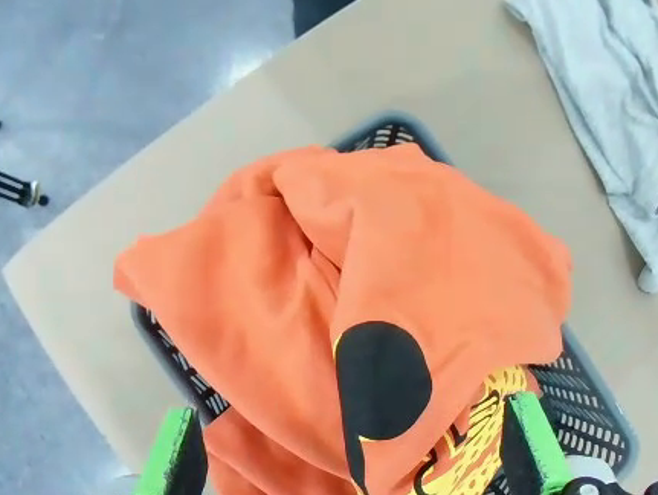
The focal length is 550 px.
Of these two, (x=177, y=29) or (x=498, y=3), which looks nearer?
(x=498, y=3)

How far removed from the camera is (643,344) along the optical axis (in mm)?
455

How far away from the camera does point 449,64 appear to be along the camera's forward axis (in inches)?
18.79

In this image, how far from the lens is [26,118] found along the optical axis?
1369 millimetres

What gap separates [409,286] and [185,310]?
0.406 ft

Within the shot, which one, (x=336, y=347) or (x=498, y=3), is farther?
(x=498, y=3)

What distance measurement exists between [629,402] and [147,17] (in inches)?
57.05

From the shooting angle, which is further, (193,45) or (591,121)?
(193,45)

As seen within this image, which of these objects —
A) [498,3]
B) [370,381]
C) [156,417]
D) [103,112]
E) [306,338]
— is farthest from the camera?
[103,112]

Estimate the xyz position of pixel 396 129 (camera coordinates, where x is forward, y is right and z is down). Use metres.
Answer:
(0.350, 0.043, -0.076)

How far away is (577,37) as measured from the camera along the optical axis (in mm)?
454

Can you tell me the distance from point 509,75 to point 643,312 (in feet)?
0.836

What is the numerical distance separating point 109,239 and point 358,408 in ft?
1.070

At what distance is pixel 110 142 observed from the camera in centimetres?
135.9

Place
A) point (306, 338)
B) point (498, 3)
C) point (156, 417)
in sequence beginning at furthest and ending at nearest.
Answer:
point (498, 3) > point (156, 417) > point (306, 338)

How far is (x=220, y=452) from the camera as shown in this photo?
297 millimetres

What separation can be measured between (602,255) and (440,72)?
0.223m

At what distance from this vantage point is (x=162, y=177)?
467mm

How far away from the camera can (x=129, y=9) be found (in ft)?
4.559

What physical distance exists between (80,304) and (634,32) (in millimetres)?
575

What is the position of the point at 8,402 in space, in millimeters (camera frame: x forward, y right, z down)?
(1310, -885, 429)

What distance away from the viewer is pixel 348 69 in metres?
0.476

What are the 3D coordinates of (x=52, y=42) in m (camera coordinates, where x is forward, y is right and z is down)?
(1.386, -0.799, -0.591)
